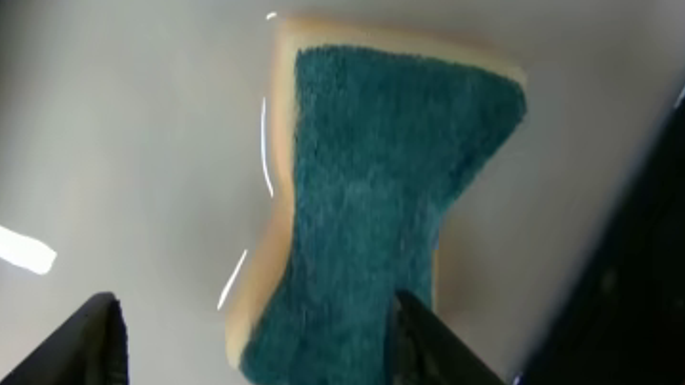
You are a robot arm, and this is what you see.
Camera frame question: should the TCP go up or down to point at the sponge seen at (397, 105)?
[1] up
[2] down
1

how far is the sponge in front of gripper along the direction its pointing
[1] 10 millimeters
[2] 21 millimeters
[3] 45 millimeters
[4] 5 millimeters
3

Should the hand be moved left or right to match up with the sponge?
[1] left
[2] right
2

